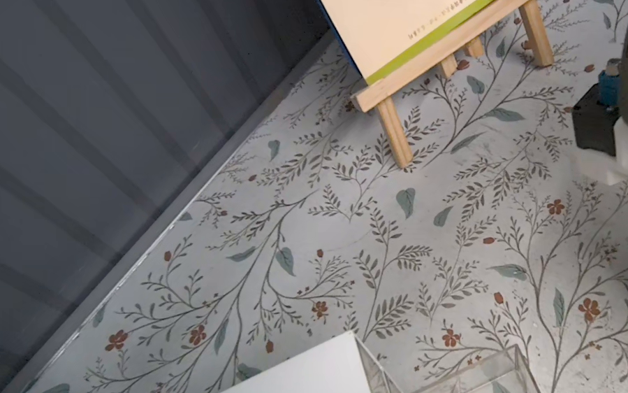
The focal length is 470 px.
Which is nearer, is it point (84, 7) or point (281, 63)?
point (84, 7)

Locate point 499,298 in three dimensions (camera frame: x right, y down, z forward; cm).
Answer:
(14.1, 7.3, 33.5)

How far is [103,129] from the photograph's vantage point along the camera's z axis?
498mm

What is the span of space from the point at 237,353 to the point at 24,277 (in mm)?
208

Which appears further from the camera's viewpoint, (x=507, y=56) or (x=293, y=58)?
(x=293, y=58)

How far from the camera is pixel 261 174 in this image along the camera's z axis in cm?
51.1

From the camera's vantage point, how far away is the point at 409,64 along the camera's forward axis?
0.388m

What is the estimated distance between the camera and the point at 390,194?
0.433m

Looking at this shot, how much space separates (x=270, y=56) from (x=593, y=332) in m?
0.459

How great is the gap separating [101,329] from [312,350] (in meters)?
0.316

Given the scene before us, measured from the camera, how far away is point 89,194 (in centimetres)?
50.6

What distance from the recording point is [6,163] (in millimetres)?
456

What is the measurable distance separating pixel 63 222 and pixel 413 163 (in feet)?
1.036

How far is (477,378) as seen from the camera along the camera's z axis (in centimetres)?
30.6

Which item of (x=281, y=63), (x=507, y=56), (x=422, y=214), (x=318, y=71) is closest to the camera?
(x=422, y=214)

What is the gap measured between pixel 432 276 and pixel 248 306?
0.158 m

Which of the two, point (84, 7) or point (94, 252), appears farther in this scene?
point (94, 252)

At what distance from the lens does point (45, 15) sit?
0.443 metres

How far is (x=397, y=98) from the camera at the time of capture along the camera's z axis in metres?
0.502

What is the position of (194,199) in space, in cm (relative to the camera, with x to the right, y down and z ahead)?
(-11.4, 0.6, 54.3)

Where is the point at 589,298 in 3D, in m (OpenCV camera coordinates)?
(0.201, 0.070, 0.305)

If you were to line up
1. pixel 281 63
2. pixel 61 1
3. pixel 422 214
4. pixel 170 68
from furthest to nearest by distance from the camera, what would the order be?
pixel 281 63
pixel 170 68
pixel 61 1
pixel 422 214

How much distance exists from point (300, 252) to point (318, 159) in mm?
101
